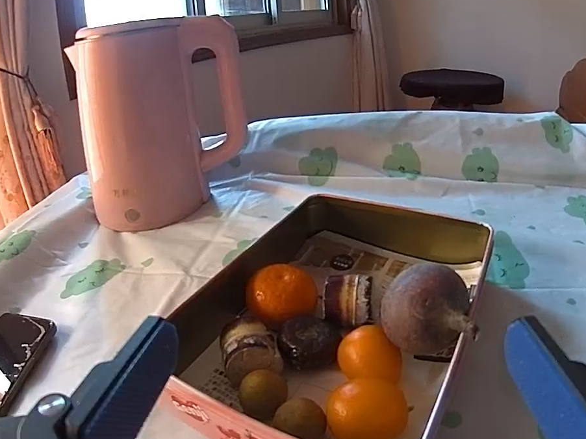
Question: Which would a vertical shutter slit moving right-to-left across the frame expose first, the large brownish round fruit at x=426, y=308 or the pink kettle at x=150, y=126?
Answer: the large brownish round fruit

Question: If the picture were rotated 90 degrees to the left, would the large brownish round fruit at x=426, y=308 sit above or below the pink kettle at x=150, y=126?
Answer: above

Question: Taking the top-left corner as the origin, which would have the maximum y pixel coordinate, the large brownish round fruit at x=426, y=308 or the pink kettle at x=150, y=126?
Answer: the large brownish round fruit

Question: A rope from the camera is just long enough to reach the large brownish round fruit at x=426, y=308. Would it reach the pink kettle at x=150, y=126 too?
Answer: no

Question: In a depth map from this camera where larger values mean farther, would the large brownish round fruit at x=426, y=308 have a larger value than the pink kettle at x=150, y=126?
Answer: no

